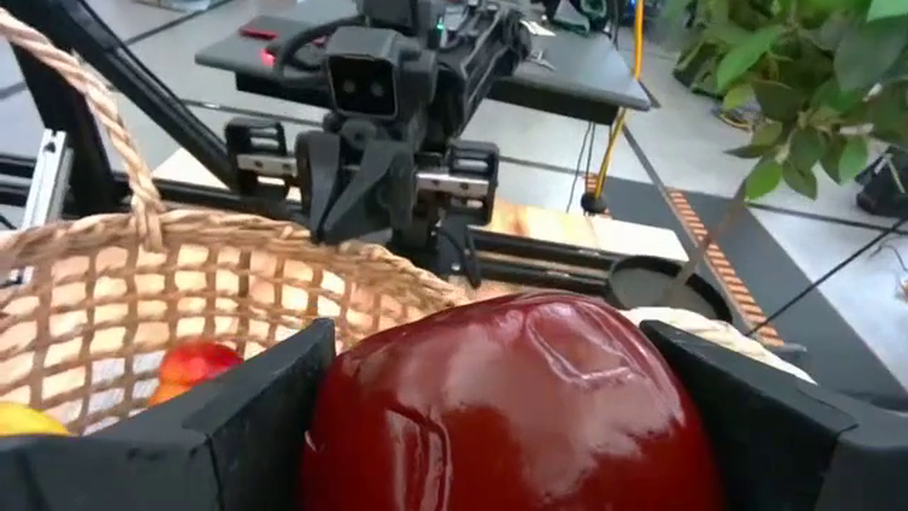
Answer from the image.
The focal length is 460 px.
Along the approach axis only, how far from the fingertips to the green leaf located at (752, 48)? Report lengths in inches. 8.9 inches
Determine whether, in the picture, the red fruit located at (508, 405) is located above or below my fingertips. below
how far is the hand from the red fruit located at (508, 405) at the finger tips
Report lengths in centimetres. 3.7 centimetres
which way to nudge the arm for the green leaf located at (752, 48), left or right right
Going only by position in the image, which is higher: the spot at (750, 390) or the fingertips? the fingertips
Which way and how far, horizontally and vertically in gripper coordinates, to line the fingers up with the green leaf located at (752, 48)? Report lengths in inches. right: 7.2 inches, up: 3.2 inches
